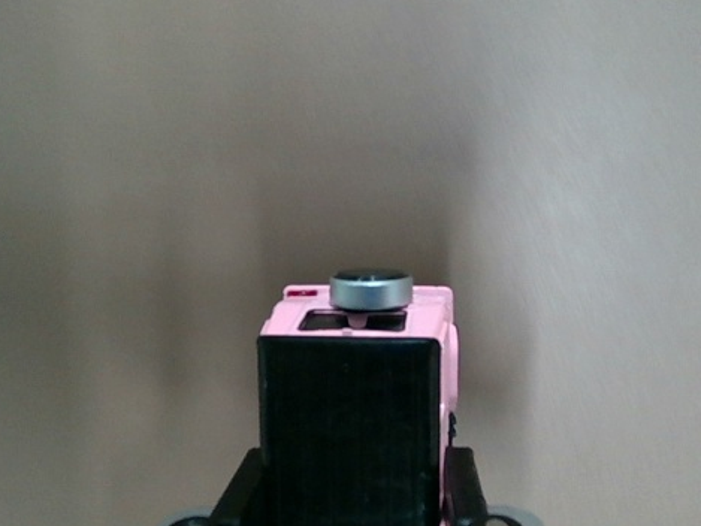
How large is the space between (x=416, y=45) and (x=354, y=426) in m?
0.117

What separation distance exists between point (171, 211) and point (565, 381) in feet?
0.464

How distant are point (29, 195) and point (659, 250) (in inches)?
8.23

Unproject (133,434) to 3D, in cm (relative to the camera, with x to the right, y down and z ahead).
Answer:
(-7.6, 6.0, 20.9)

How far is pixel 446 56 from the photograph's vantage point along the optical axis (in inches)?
6.98

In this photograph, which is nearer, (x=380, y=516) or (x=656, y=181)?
(x=380, y=516)

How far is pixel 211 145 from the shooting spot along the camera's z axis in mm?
193

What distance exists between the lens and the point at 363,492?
0.131 meters

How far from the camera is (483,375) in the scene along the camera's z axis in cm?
18.7

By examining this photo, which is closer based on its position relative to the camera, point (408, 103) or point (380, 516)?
point (380, 516)

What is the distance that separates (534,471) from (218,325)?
0.116m

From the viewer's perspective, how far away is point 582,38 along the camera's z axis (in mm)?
170

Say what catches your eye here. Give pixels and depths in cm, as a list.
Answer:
- jeep [360,372]: 12.8 cm

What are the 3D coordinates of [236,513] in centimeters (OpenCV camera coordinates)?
(-2.4, 5.4, 12.7)

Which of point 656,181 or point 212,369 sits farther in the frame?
point 212,369

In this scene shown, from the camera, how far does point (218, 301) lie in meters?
0.199

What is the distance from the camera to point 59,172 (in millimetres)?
202

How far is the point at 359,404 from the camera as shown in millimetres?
129
